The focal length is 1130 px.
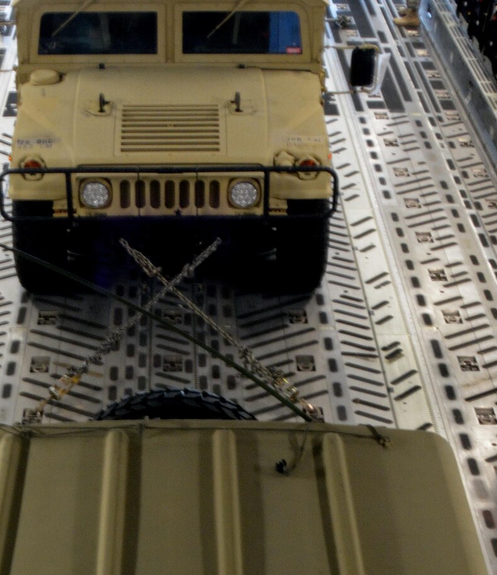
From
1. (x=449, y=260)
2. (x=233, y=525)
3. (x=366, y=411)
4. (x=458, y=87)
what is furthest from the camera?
(x=458, y=87)

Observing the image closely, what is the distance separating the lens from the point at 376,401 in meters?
5.84

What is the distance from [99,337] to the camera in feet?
20.5

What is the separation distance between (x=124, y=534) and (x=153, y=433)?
1.31 ft

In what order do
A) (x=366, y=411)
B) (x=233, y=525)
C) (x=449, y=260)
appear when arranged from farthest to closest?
1. (x=449, y=260)
2. (x=366, y=411)
3. (x=233, y=525)

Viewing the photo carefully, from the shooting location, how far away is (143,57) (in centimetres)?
655

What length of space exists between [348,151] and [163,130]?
7.94 feet

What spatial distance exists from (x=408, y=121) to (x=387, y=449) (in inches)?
224

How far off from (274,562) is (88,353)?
3.35 meters

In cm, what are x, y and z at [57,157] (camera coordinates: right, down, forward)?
(-101, -69, 594)

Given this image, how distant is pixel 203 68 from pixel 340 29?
12.8ft

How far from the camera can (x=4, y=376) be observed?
589 cm

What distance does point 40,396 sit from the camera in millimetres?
5747

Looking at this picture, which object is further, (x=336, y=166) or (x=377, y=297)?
(x=336, y=166)

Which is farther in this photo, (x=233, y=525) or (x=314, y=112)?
(x=314, y=112)

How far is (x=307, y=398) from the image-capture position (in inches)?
229

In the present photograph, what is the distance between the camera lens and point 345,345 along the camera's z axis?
6.26 metres

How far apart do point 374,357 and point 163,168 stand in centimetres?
154

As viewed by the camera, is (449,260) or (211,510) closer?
(211,510)

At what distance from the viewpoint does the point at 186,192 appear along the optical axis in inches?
236

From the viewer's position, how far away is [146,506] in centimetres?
307

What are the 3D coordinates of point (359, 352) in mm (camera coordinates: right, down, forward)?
(598, 354, 6207)

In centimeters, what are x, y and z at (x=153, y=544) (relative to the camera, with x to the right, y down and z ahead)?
(-25, 68, 296)
